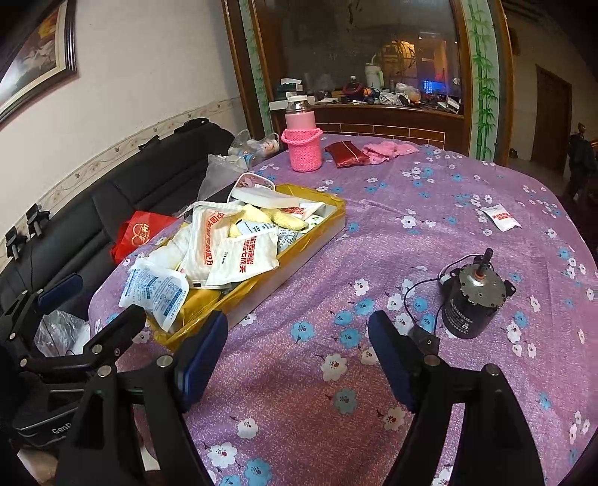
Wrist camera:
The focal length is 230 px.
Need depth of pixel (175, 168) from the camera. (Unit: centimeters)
around 110.8 cm
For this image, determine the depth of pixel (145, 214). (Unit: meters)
around 0.859 m
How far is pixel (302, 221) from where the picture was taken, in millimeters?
around 299 mm
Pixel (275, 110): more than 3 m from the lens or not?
no
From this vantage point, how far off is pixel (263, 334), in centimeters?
around 21.7 cm
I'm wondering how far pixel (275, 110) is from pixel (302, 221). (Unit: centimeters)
around 137.2 cm
